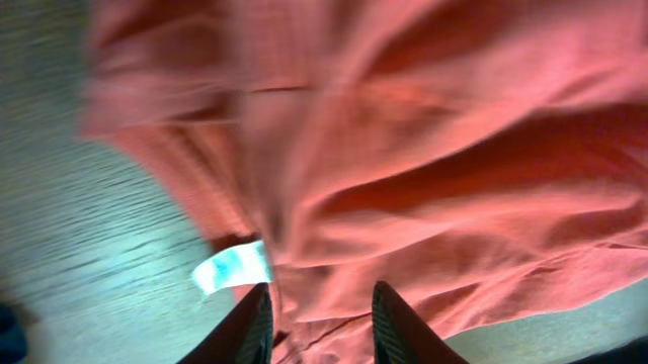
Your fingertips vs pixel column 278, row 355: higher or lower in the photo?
Higher.
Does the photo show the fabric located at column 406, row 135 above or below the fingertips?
Above.
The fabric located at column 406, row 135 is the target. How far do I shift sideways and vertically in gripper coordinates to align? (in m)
0.027 m right, 0.039 m up.
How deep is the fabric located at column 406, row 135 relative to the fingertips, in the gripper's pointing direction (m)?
0.030 m.
